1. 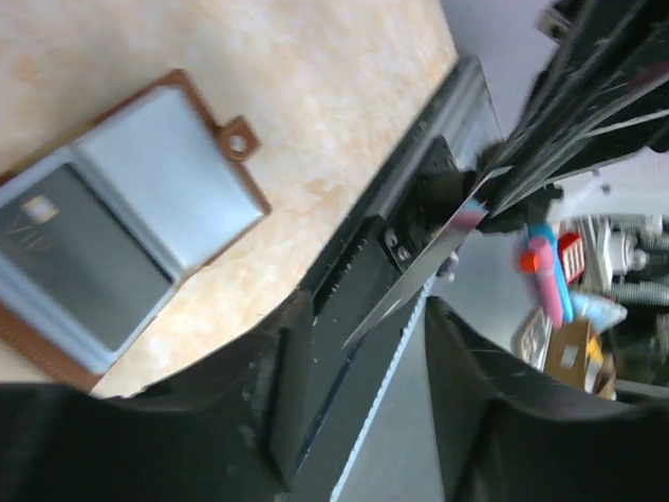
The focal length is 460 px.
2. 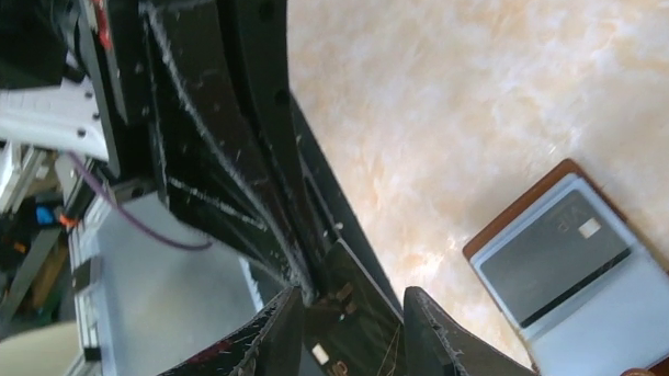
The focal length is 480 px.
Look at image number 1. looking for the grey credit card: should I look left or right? Left.
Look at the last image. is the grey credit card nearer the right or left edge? Right.
